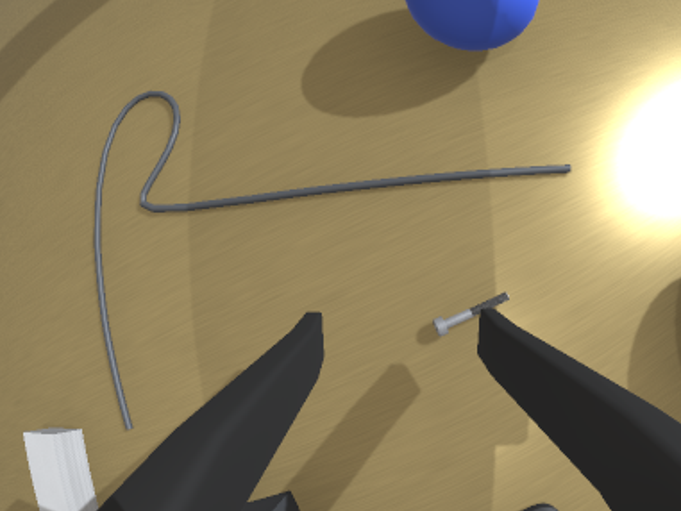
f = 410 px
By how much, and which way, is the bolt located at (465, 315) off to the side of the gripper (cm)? It's 2.7cm to the right.
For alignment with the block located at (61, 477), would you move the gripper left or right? The block located at (61, 477)? left.
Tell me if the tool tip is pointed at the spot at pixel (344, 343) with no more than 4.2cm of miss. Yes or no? yes
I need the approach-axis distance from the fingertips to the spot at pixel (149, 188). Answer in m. Approximately 0.063m.
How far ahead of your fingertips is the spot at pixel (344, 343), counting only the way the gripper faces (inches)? 1.1in from the fingertips.
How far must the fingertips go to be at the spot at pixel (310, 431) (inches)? It measures 2.5in.
